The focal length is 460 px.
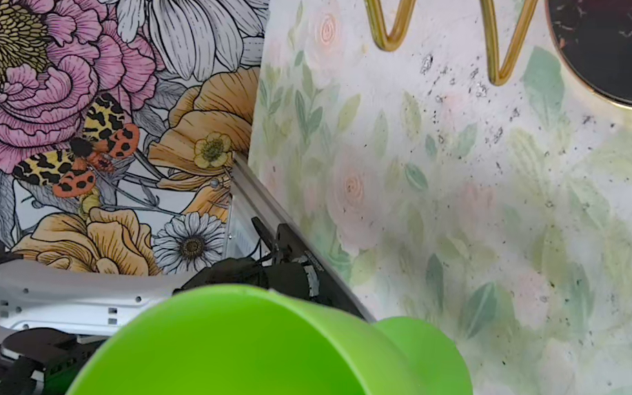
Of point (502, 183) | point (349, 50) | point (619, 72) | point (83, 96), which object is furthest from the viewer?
point (83, 96)

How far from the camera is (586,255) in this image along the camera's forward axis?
0.879 ft

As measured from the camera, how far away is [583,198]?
0.878 feet

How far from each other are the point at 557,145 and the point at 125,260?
0.72 metres

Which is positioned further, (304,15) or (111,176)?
(111,176)

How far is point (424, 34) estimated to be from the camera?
0.40 m

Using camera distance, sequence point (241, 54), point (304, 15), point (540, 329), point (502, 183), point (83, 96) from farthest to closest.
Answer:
point (241, 54), point (83, 96), point (304, 15), point (502, 183), point (540, 329)

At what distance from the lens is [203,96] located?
760 millimetres

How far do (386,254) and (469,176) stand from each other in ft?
0.43

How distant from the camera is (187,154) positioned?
2.594ft

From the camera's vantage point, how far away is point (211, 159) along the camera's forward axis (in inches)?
31.88

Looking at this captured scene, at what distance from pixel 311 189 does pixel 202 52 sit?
29.1cm

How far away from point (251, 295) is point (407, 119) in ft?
1.10

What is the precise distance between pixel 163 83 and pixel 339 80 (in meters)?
0.32

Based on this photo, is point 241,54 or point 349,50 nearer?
point 349,50

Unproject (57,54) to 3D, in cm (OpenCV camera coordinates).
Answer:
(-32.0, -17.3, 66.3)

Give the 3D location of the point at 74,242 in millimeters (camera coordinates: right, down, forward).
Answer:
(-347, 61, 777)

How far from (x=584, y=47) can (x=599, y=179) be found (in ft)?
0.25

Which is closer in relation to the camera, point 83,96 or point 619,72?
point 619,72

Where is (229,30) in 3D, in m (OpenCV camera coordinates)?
(-0.124, -0.237, 0.733)

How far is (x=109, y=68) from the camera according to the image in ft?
2.27

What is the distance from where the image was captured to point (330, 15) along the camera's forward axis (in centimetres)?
53.5

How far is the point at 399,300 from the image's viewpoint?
44.1 centimetres
